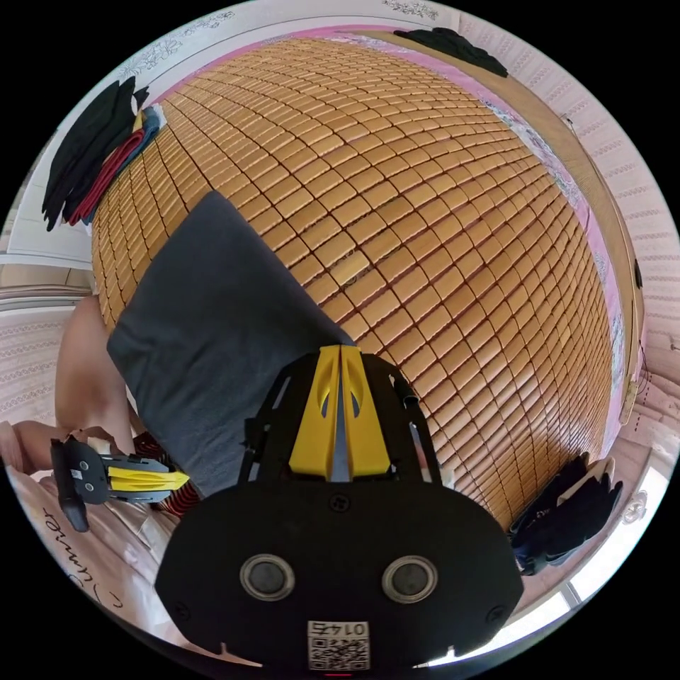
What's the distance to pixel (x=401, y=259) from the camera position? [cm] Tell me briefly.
The camera is 17.9 cm from pixel (x=401, y=259).
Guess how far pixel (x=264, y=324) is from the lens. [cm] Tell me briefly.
The depth is 17.2 cm.
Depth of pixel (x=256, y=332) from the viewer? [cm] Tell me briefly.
17.3 cm from the camera.
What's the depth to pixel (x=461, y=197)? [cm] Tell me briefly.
17.0 cm from the camera.
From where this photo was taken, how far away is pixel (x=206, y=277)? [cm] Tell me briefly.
Around 16.5 cm.
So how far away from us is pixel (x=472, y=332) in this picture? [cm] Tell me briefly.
Depth: 18.8 cm.
